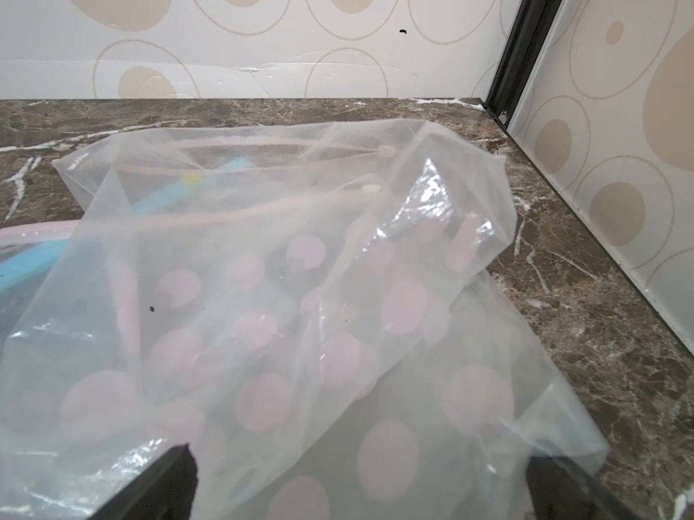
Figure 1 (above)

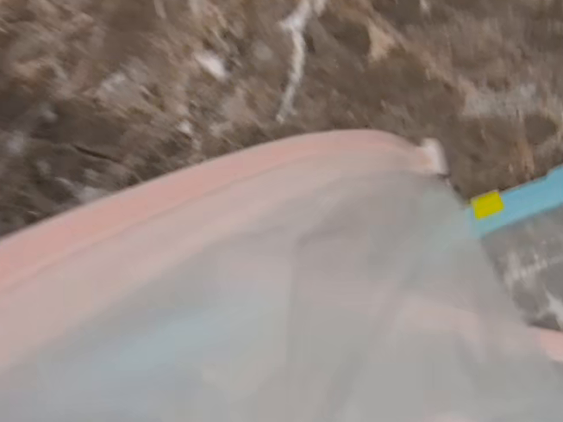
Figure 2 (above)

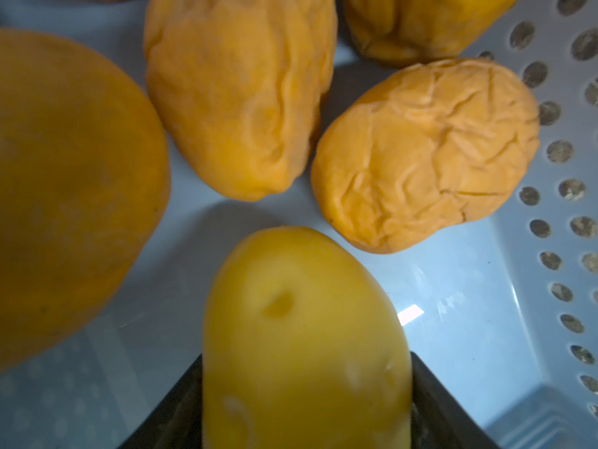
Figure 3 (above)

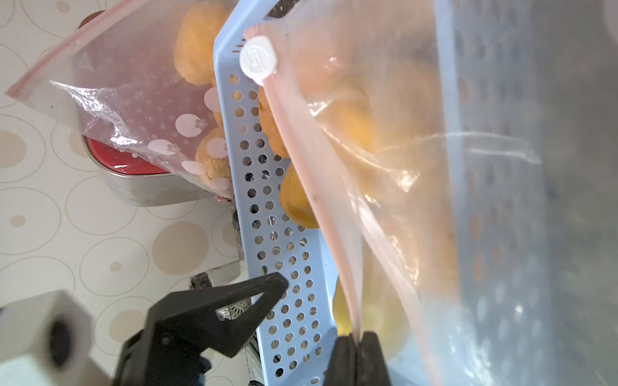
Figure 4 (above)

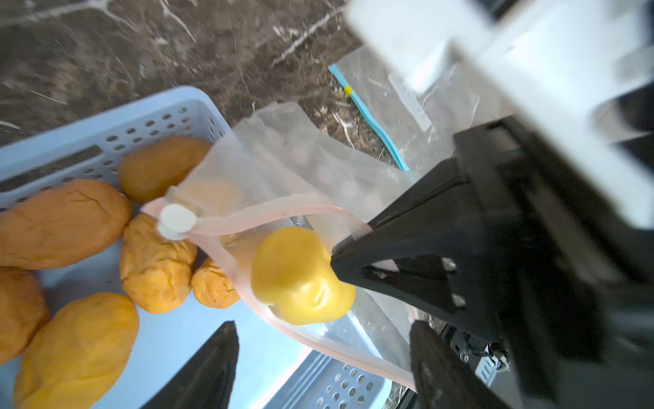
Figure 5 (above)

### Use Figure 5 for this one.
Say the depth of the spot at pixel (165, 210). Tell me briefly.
Roughly 11.7 cm.

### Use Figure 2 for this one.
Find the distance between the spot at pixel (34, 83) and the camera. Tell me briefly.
Close to 25.4 cm.

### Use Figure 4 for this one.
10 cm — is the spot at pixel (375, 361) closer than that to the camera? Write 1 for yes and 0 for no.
1

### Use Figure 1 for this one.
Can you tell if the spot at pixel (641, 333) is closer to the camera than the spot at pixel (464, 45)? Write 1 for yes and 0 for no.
1

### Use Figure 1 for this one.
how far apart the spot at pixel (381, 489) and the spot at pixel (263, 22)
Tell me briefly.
That's roughly 40.4 cm.

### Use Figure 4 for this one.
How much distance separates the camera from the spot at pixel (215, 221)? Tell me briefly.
The camera is 73.7 cm from the spot at pixel (215, 221).

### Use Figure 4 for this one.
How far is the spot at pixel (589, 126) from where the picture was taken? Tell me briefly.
Somewhere near 11.5 cm.

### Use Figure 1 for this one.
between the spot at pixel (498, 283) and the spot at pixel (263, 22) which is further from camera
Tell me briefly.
That's the spot at pixel (263, 22).

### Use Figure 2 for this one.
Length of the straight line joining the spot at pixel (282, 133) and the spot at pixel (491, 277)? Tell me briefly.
Looks like 11.2 cm.

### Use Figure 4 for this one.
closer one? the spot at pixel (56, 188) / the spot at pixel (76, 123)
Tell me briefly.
The spot at pixel (76, 123) is closest.

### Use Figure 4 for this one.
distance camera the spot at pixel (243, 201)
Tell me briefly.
Its depth is about 31.4 cm.

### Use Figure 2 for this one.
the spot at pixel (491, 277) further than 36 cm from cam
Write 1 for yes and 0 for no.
0

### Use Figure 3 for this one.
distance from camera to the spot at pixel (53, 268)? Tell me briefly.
5.4 cm from the camera.

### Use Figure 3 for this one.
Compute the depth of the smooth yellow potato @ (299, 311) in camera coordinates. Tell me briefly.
Approximately 6.4 cm.

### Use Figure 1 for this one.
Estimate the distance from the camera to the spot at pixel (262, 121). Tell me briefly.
I'd say 34.2 cm.

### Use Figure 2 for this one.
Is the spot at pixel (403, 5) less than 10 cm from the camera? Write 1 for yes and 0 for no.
0

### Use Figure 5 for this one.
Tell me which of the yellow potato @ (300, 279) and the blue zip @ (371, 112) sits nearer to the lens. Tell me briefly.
It's the yellow potato.

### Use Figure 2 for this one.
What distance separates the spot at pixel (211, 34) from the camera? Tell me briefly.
I'd say 27.8 cm.

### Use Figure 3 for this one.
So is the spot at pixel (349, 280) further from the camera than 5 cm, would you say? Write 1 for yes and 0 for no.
1

